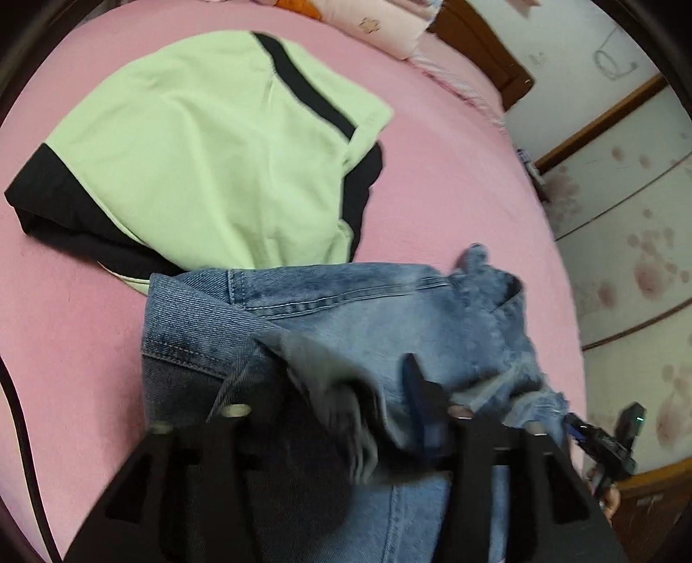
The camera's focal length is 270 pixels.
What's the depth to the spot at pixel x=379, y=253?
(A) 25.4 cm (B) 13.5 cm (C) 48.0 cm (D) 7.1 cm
A

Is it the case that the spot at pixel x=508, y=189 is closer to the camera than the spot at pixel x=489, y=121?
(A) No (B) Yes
B

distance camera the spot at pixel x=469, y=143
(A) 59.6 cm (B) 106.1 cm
A

